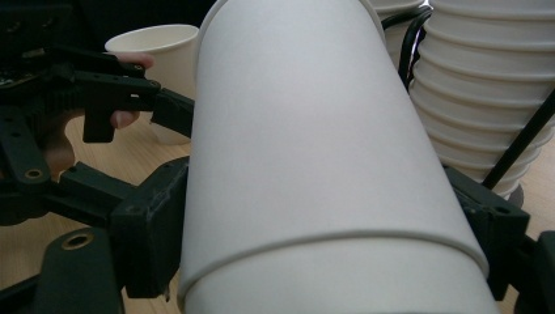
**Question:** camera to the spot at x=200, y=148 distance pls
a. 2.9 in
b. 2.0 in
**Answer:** a

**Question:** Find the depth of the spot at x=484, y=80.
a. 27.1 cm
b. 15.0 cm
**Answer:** b

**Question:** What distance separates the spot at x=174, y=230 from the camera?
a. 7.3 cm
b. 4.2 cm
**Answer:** a

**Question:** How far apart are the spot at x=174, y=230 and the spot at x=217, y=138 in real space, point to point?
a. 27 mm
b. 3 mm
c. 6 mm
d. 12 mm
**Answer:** a

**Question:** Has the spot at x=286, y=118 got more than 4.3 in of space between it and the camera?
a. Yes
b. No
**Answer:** b

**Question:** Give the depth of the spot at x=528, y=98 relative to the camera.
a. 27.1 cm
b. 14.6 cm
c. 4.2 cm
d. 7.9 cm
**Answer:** b

